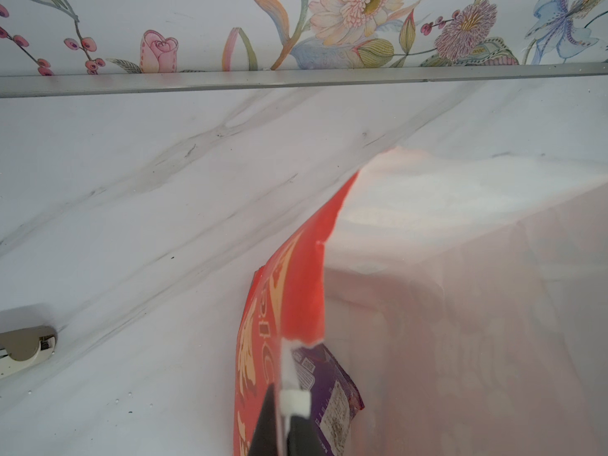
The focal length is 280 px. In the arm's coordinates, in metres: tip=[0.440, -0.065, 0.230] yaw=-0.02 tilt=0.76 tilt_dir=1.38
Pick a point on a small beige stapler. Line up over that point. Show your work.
Small beige stapler: at (27, 344)
Where the gripper would land: (254, 350)
Gap right in the picture ≈ -0.204 m
Gap up in the picture ≈ 0.009 m
Picture right, in the arm's axes = (cos(yaw), sin(yaw)) = (cos(-0.02), sin(-0.02)) = (1.000, -0.020)
Picture up, in the arm's axes = (-sin(yaw), cos(yaw)) = (0.020, 1.000)
Move = gap right · picture right + gap up · picture up = -0.204 · (1.000, -0.020) + 0.009 · (0.020, 1.000) = (-0.204, 0.013) m
Goal = tip + move = (0.440, -0.065) + (-0.204, 0.013) = (0.236, -0.052) m
Distance to move = √((-0.204)² + 0.013²) = 0.204 m
Lined up already (within 0.02 m)? 0.204 ≥ 0.02, so no
